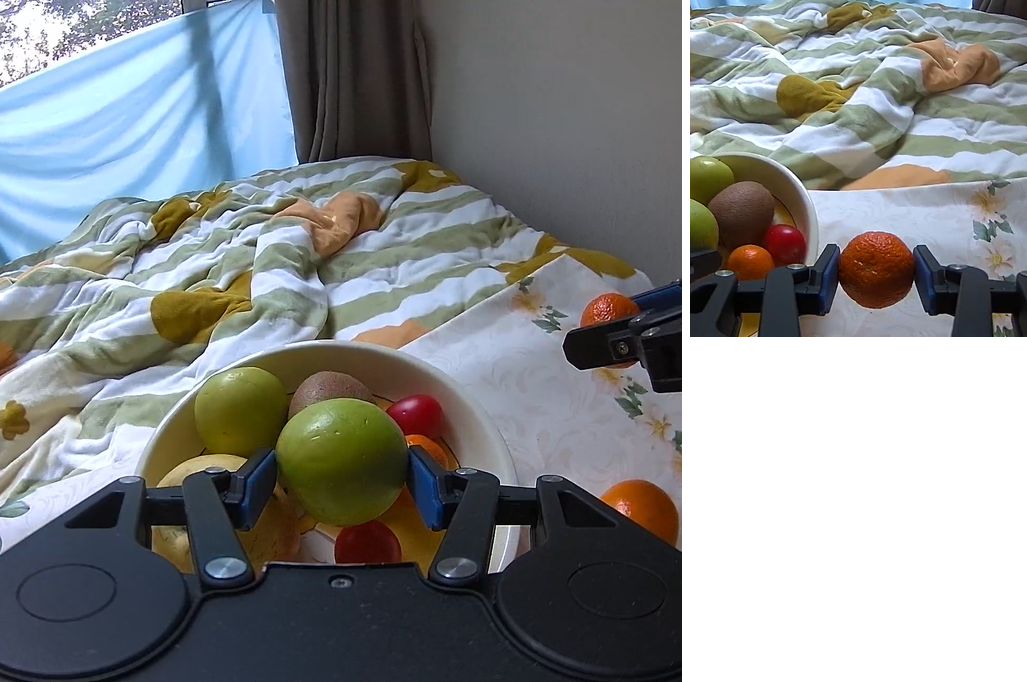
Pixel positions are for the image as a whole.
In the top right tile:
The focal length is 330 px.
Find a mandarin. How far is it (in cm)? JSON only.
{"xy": [875, 275], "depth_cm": 11.7}
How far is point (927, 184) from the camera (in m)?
0.477
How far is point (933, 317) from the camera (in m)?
0.223
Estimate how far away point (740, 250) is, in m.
0.219
